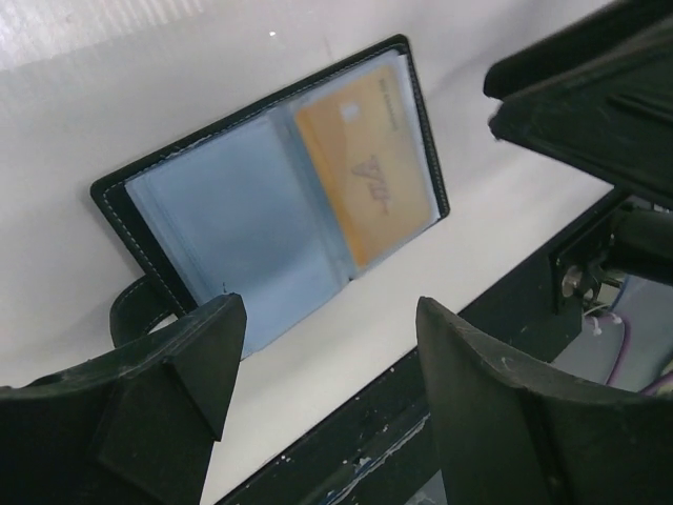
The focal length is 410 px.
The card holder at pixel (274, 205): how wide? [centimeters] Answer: About 9.9 cm.
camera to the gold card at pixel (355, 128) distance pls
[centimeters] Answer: It's about 19.4 cm away.
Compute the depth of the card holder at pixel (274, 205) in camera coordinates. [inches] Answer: About 7.3 in.
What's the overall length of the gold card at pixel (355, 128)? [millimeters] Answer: 87 mm or so.
